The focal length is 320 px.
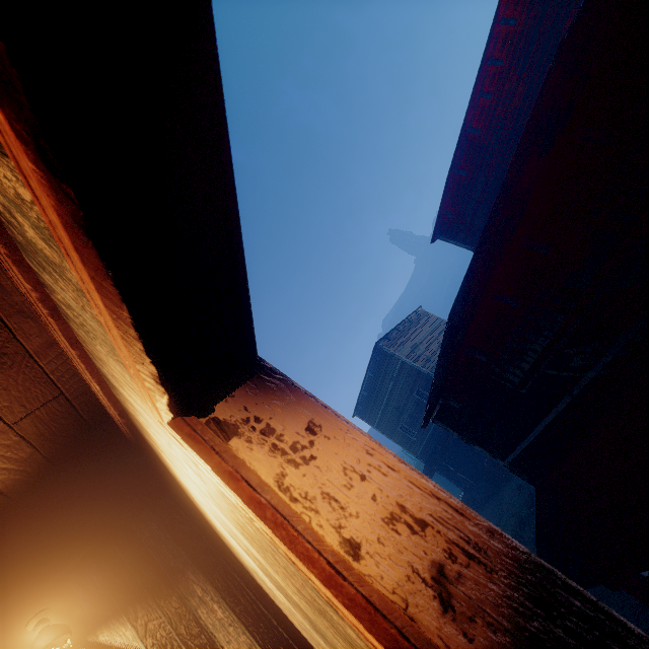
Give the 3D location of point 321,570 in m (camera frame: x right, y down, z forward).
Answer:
(0.00, 0.48, 0.64)

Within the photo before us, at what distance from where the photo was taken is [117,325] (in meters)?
0.63

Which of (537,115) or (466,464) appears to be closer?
(537,115)

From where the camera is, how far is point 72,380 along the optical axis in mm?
2414

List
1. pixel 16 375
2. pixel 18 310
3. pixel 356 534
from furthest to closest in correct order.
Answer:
pixel 16 375 > pixel 18 310 > pixel 356 534

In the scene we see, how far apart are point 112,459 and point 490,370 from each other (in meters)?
6.93

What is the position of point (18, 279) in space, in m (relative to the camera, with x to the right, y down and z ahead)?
(-1.62, -0.24, 1.72)

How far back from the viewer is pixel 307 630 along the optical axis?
2.32 metres

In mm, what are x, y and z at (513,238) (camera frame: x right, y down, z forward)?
(3055, -1384, 5242)

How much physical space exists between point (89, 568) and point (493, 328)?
6979mm

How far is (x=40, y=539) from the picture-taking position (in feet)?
9.32

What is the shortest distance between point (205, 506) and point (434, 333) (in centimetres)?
2637

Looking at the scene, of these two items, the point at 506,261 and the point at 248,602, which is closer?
the point at 248,602

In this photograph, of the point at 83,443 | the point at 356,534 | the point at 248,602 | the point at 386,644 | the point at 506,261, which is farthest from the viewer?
the point at 506,261

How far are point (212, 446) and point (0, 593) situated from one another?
3.76 m

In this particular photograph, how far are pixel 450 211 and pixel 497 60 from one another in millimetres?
5187

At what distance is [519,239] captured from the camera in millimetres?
5223

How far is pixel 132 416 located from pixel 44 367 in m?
0.66

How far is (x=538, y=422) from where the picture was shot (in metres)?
6.97

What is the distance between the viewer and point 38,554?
289 centimetres

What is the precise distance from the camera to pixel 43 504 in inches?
106

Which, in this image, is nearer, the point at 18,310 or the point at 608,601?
the point at 18,310

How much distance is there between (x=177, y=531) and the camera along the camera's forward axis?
3.36 metres
